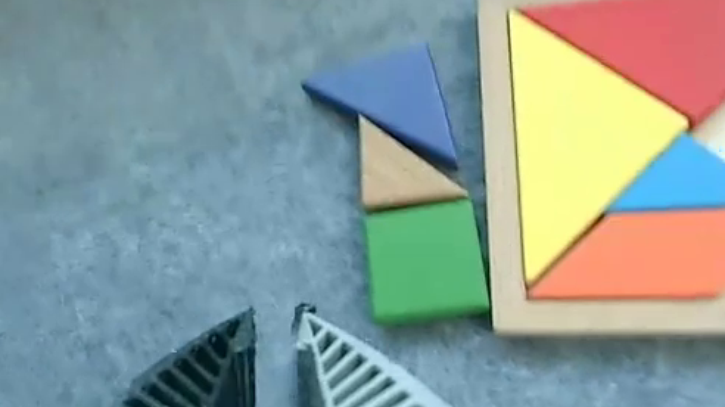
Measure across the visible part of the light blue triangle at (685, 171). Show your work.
True size ≈ 2.2 cm
Edge pixels: (684, 134), (687, 208)
Size in the image = √((687 - 684)² + (208 - 134)²) = 74 px
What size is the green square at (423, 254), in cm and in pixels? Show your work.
True size ≈ 3.6 cm
Edge pixels: (416, 207), (433, 319)
Size in the image = √((433 - 416)² + (319 - 207)²) = 113 px
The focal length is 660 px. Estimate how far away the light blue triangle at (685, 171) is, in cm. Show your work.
Distance from the camera = focal length · true size / size in the image = 660 · 2.2 / 74 = 19.6 cm
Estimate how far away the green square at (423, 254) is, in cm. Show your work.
Distance from the camera = focal length · true size / size in the image = 660 · 3.6 / 113 = 21.0 cm
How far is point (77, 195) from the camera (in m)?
0.263
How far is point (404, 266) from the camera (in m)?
0.206
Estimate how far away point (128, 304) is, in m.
0.241
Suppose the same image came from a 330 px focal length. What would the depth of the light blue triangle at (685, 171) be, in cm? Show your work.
Distance from the camera = focal length · true size / size in the image = 330 · 2.2 / 74 = 9.8 cm
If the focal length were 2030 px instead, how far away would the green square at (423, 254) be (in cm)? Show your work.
Distance from the camera = focal length · true size / size in the image = 2030 · 3.6 / 113 = 64.7 cm
